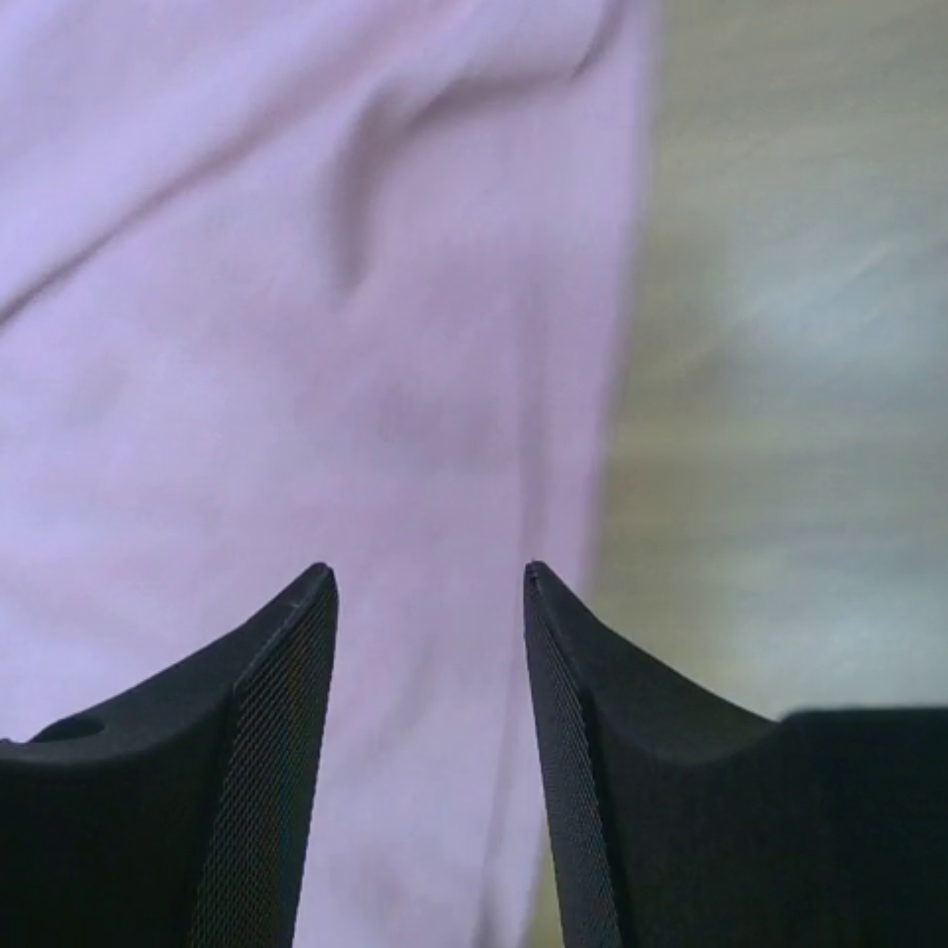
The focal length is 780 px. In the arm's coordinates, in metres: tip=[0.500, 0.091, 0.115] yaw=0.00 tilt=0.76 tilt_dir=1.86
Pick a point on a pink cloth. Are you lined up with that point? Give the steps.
Pink cloth: at (218, 295)
Going straight down, the gripper lands at: (521, 495)
Offset right in the image ≈ -0.101 m
Offset up in the image ≈ 0.065 m
Image right, in the arm's axes = (cos(yaw), sin(yaw)) = (cos(0.00), sin(0.00)) = (1.000, 0.000)
Image up, in the arm's axes = (-sin(yaw), cos(yaw)) = (0.000, 1.000)
Move = offset right × image right + offset up × image up = -0.101 × (1.000, 0.000) + 0.065 × (0.000, 1.000) = (-0.101, 0.065) m
New position = tip + move = (0.500, 0.091) + (-0.101, 0.065) = (0.399, 0.156) m
Length of the move = √((-0.101)² + 0.065²) = 0.120 m
Lined up (within 0.02 m)? 0.120 ≥ 0.02, so no
